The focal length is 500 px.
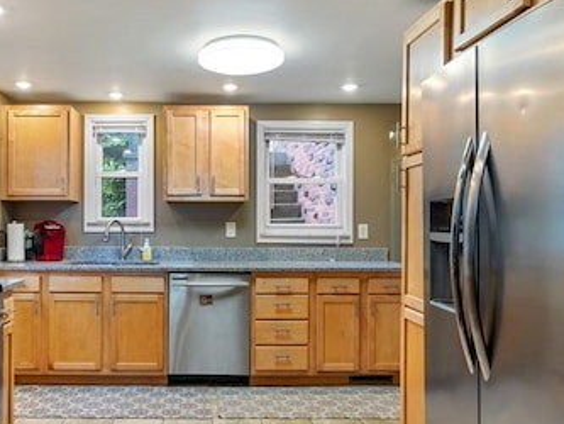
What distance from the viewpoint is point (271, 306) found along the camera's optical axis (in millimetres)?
3759

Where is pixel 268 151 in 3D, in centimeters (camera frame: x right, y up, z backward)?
(-14, 53, -450)

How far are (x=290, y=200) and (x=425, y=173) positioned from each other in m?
2.55

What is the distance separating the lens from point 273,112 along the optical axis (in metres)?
4.50

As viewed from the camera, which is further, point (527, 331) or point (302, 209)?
point (302, 209)

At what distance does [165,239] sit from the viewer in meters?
4.29

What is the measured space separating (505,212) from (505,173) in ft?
0.36

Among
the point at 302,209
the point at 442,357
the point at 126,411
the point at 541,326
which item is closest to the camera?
the point at 541,326

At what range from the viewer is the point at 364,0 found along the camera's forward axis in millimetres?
2503

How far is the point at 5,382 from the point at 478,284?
220 cm

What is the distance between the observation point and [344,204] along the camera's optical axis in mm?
4574

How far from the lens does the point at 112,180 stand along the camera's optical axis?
168 inches

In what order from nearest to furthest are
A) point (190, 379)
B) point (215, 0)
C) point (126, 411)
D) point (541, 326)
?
point (541, 326) → point (215, 0) → point (126, 411) → point (190, 379)

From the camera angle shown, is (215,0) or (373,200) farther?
(373,200)

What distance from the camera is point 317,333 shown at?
382cm

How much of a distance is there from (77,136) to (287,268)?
2.02 metres

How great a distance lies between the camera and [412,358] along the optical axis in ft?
8.06

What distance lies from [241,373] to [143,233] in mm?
1462

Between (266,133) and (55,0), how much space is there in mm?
2415

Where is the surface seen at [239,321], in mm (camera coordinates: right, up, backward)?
(-332, -818, -3741)

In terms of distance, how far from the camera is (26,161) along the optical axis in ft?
12.5

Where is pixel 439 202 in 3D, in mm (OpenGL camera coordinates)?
(564, 32, -1980)

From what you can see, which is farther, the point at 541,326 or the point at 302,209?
the point at 302,209
